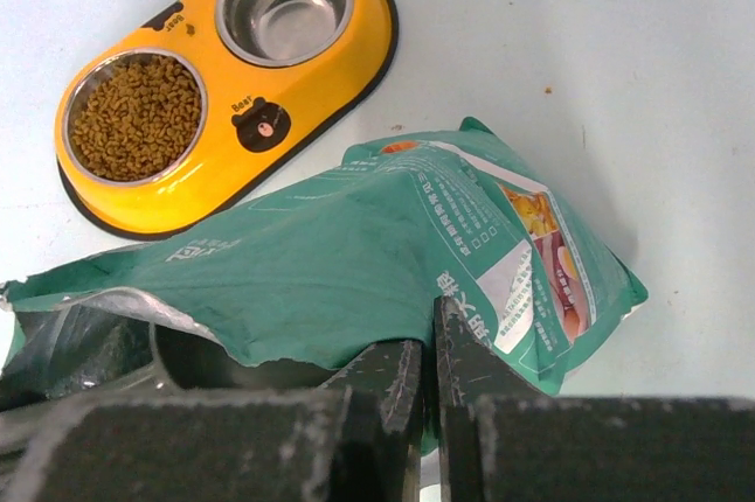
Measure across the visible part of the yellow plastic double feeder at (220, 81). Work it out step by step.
Actual span ≈ 18.7 cm
Opposite edges: (167, 8), (280, 163)
Span in pixels = √((280 − 167)² + (163 − 8)²) = 192 px
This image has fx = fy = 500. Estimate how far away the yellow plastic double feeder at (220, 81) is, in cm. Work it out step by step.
Depth = focal length × actual span ÷ span in pixels = 500 × 18.7 ÷ 192 = 48.7 cm
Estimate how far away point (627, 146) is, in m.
0.47
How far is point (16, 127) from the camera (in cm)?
51.9
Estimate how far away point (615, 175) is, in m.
0.47
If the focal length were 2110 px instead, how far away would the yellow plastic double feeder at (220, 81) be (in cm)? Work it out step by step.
Depth = focal length × actual span ÷ span in pixels = 2110 × 18.7 ÷ 192 = 205.5 cm
